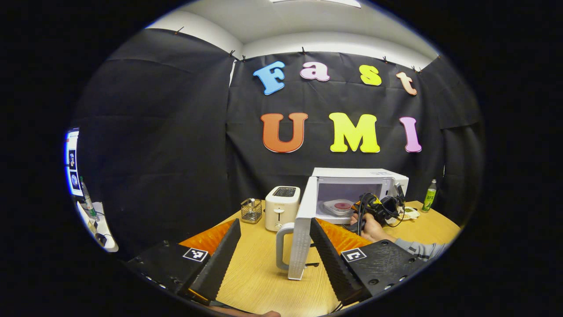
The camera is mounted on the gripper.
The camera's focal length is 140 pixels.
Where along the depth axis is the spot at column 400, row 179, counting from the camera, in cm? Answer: 38.2 cm
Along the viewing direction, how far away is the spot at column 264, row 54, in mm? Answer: 935 mm
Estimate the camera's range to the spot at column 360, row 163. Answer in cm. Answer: 78.5 cm
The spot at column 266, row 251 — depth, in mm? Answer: 345 mm
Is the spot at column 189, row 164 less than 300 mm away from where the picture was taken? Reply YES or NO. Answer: NO
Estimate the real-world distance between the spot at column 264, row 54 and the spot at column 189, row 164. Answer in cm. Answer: 122.6 cm
